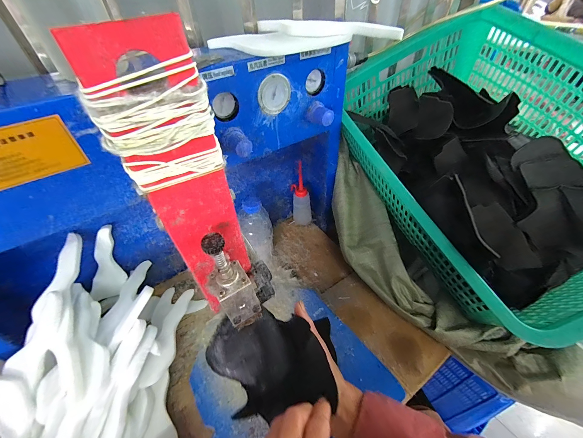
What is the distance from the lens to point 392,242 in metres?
0.504

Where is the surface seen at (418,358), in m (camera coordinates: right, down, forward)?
(0.239, 0.261, 0.481)

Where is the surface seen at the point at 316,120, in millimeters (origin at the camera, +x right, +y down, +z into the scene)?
(45, -180, 468)

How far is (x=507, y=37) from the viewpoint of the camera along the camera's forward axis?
1.734ft

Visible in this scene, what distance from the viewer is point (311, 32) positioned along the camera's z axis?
1.307 ft

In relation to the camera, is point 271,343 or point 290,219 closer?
point 271,343

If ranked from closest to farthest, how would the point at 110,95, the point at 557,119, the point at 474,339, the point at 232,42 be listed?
the point at 110,95 < the point at 232,42 < the point at 474,339 < the point at 557,119

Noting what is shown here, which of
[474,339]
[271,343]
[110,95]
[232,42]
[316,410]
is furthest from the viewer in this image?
[474,339]

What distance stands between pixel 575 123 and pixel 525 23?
0.214 m

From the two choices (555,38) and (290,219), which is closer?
(555,38)

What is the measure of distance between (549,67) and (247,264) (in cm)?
66.5

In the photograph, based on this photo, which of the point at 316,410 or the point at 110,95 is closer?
the point at 110,95

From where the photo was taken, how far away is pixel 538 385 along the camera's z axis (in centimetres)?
41.7

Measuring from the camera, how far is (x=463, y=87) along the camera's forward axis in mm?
531

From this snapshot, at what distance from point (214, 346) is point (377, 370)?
1.007 ft

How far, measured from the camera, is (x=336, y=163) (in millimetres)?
579

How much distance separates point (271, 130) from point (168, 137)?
29.5 centimetres

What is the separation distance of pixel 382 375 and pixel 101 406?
17.83 inches

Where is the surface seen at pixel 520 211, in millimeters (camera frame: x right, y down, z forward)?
(416, -14, 467)

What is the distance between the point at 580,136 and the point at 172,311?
86.3 centimetres

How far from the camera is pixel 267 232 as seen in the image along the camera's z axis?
0.586 metres

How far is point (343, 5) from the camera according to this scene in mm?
510

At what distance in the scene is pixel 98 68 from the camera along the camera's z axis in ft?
0.422
